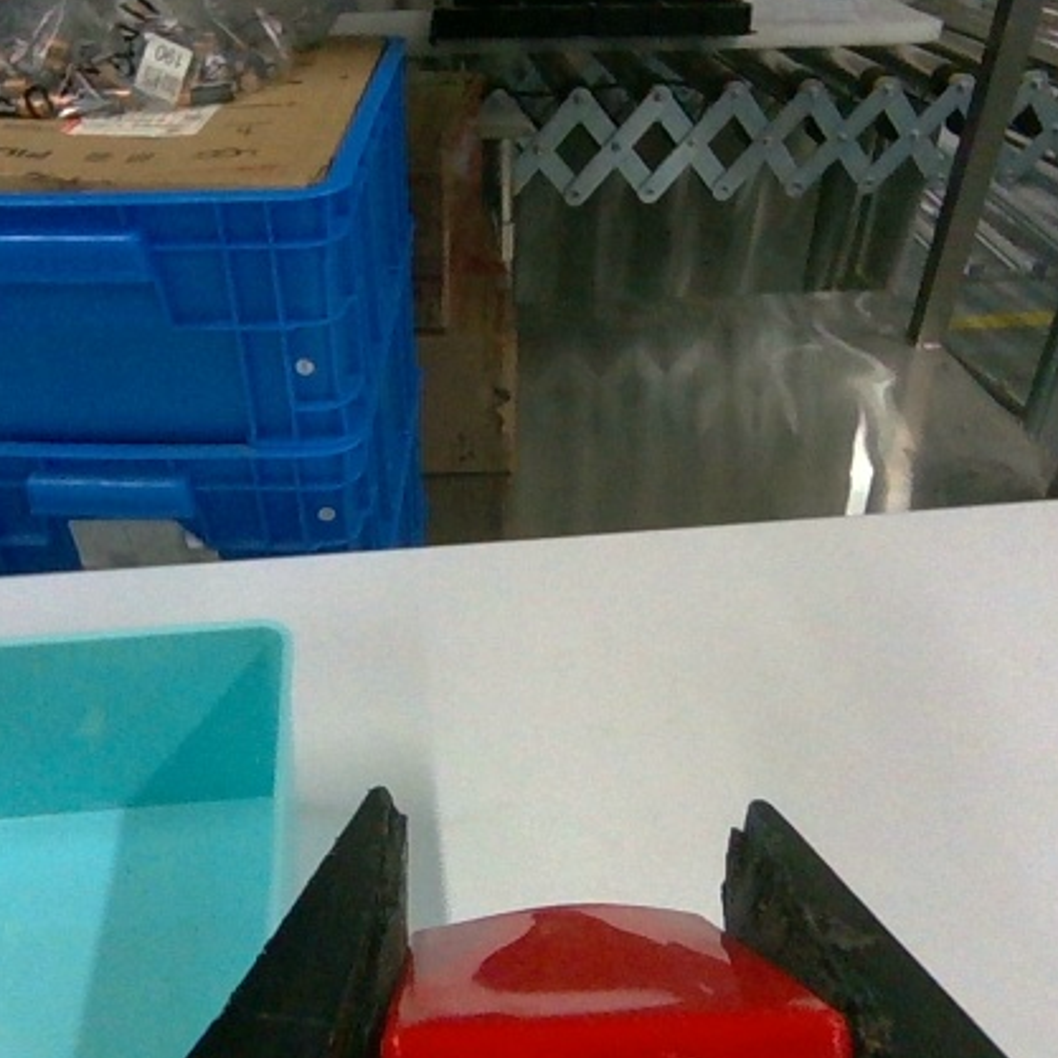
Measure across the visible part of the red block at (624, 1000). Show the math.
Real span ≈ 2.9 cm
Endpoints: (399, 1000), (820, 1000)
Apparent span = 820 - 399 = 421 px
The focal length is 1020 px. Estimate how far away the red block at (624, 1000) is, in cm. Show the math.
Distance = focal length × real span / apparent span = 1020 × 2.9 / 421 = 7.0 cm
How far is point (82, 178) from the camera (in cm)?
59.3
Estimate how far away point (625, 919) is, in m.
0.085
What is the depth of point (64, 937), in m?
0.404
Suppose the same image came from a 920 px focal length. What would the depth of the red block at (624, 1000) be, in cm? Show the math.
Distance = focal length × real span / apparent span = 920 × 2.9 / 421 = 6.3 cm
